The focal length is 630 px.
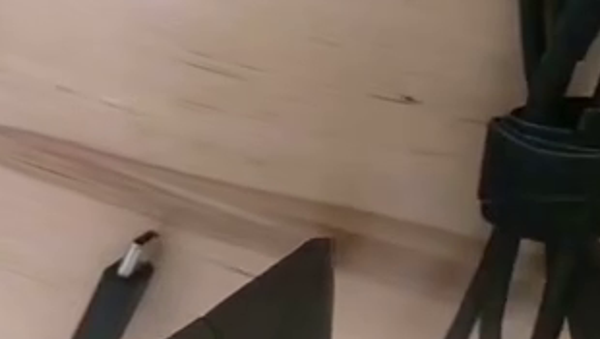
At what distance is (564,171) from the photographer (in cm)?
8.1

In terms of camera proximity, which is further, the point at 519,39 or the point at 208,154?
the point at 208,154

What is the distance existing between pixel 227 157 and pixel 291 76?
19mm

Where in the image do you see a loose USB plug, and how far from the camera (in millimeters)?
(126, 262), 115 millimeters

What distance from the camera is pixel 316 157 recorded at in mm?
96

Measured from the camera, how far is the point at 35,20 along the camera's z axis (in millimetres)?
102

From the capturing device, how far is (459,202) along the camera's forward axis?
0.305 feet

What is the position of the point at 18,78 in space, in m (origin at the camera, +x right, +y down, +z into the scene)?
(-0.044, -0.014, 0.106)

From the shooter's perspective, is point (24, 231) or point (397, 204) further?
point (24, 231)

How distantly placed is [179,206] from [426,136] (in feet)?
0.143

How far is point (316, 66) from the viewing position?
90mm

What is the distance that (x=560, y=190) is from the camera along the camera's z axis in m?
0.082

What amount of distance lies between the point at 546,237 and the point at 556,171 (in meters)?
0.011

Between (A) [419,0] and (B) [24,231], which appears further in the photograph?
(B) [24,231]

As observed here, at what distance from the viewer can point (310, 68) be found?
0.297ft

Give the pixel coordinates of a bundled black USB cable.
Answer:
(558,171)

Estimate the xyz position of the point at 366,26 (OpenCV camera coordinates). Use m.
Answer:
(0.009, -0.020, 0.086)

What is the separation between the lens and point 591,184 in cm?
8.1

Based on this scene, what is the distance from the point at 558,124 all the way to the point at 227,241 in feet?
0.188
